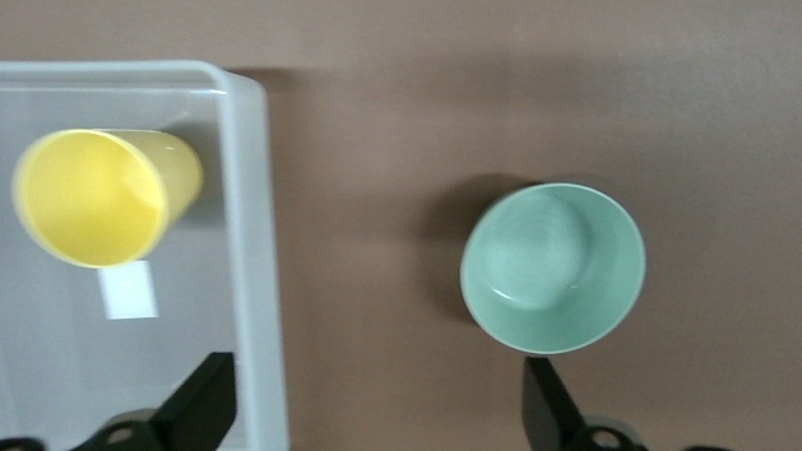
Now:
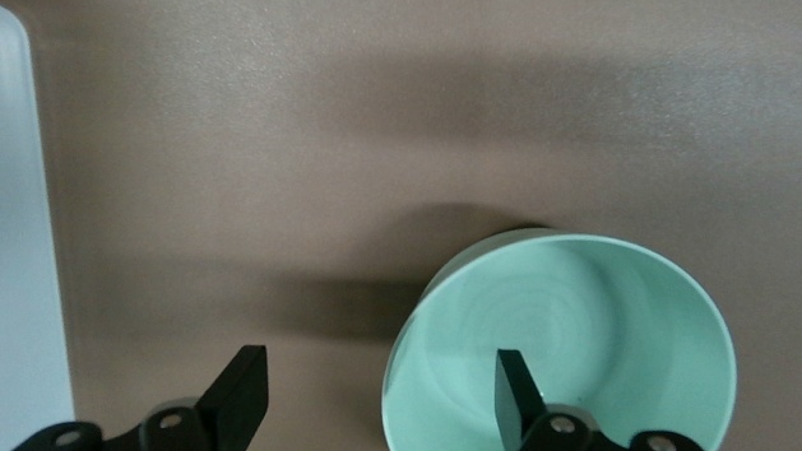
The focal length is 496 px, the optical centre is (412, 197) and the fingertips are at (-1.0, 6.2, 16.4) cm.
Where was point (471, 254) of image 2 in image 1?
[502, 197]
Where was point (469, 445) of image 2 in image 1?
[507, 312]
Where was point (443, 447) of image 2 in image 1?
[495, 313]
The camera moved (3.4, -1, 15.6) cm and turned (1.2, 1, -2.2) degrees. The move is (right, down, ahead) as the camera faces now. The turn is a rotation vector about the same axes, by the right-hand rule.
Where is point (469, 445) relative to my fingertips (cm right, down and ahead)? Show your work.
Same point in image 1: (507, 312)
Lens distortion: small
Without the rotation = (507, 312) rotated by (-1.2, -1, 2.2) degrees = (494, 326)
Shift in y = 326 − 445 = -119 px
Pixels from centre = 326 − 197 = 129 px
Depth = (focal length × move down − pixels from centre × move ahead) / shift = (496 × (-1) − 129 × 15.6) / (-119) = (-496 − 2012.4) / (-119) = -2508.4 / (-119) = 21.1 cm
Right of the camera = (x − centre x) × depth / focal length = (469 − 412) × 21.1 / 496 = 2.4 cm
Down from the camera = (y − centre y) × depth / focal length = (445 − 197) × 21.1 / 496 = 10.6 cm
From the fingertips = (right, down, depth) − fingertips = (2.4, 10.6, 21.1) − (-1.0, 6.2, 16.4) = (3.4, 4.4, 4.7) cm
Is that point where the fingertips would close? no
